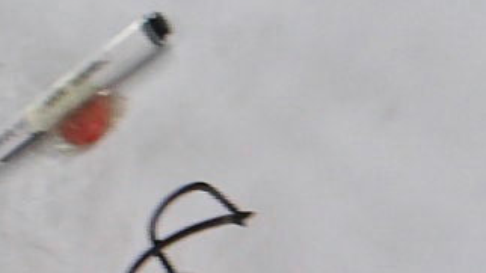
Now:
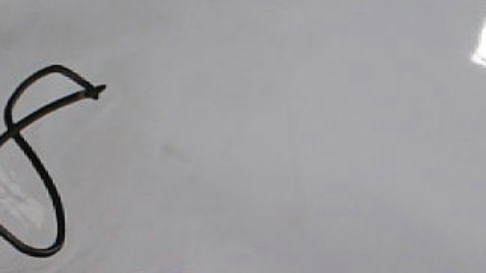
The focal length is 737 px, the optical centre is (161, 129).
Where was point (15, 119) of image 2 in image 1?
[160, 236]
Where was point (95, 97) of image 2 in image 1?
[242, 223]
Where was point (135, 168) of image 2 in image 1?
out of view
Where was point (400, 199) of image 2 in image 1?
out of view
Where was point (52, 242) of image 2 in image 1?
out of view
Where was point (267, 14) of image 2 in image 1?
[436, 154]
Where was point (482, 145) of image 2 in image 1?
out of view
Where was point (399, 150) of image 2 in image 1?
out of view
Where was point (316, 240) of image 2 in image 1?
out of view
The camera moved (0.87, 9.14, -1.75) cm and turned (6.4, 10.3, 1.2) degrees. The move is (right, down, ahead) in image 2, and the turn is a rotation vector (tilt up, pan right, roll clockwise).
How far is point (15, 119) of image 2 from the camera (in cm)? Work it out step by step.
Match in image 1: (160, 236)
Lens distortion: small
Corrected for the turn = (160, 236) rotated by (-6.4, -10.3, -1.2) degrees = (28, 326)
Disparity in y = 326 - 119 = 207 px
Pixels from centre = 326 - 129 = 197 px
Depth = (focal length · move down - pixels from centre · move ahead) / disparity = (737 · 9.14 - 197 · (-1.75)) / 207 = (6736.18 - (-344.75)) / 207 = 7080.93 / 207 = 34.2 cm
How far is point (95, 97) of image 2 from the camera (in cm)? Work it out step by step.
Match in image 1: (242, 223)
Lens distortion: small
Corrected for the turn = (242, 223) rotated by (-6.4, -10.3, -1.2) degrees = (112, 308)
Disparity in y = 308 - 97 = 211 px
Pixels from centre = 308 - 129 = 179 px
Depth = (focal length · move down - pixels from centre · move ahead) / disparity = (737 · 9.14 - 179 · (-1.75)) / 211 = (6736.18 - (-313.25)) / 211 = 7049.43 / 211 = 33.4 cm
